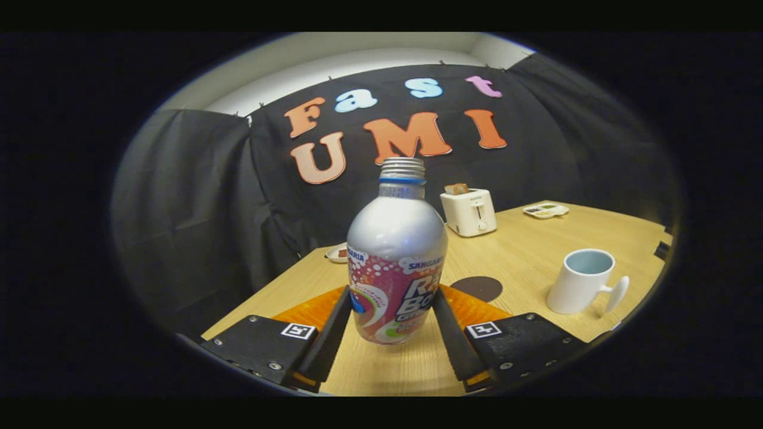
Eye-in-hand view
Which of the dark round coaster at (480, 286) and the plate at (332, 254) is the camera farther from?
The plate.
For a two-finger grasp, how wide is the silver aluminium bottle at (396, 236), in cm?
6 cm.
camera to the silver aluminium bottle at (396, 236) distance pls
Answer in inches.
4 in.
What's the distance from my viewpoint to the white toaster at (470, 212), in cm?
54 cm.
